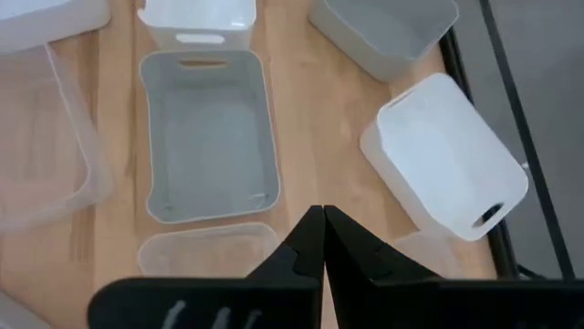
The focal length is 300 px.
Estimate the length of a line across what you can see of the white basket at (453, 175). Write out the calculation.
Physical span: about 15.0 cm
Opposite edges: (398, 198), (488, 127)
Apparent span = sqrt((488 - 398)^2 + (198 - 127)^2) = 115 px
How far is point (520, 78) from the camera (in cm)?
157.9
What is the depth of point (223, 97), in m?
0.41
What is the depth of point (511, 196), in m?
0.37
